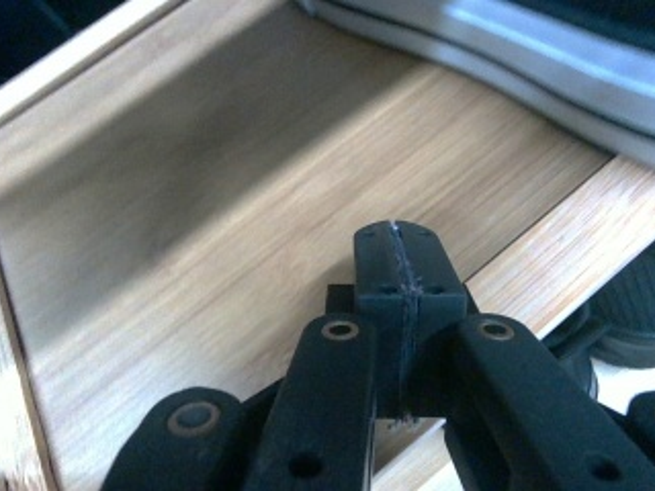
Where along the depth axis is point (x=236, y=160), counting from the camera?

About 15.5 cm.

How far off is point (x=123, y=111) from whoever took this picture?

The camera is 18.6 cm from point (x=123, y=111).

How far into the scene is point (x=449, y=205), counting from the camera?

I'd say 12.3 cm.

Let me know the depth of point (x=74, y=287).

That's 14.9 cm.

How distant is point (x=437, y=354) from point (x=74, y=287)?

~12.5 cm

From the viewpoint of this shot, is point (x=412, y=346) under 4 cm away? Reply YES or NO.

NO

